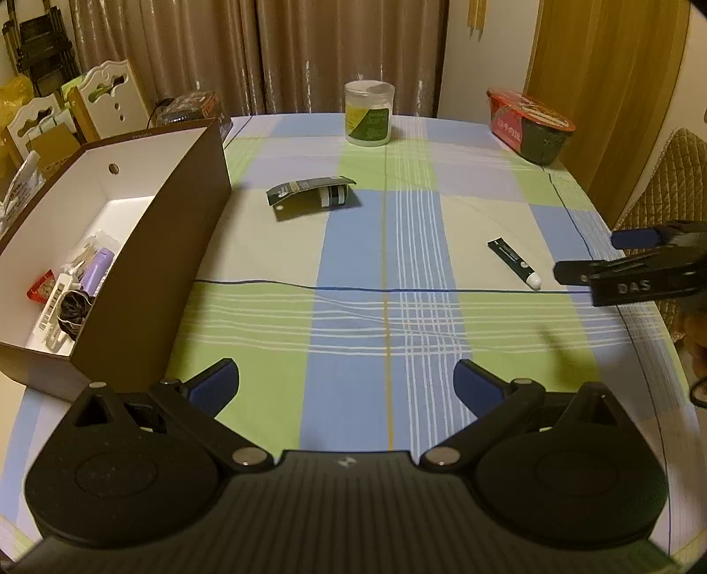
[request] Quick check: how far is the surface at (343, 296) from the surface at (87, 341)?
[reply] 23.8 cm.
[request] Determine the distance from the surface at (539, 104) to the surface at (470, 439).
[reply] 70.2 cm.
[request] How far into the scene is the surface at (539, 104), counting from the camera?
[reply] 51.5 cm.
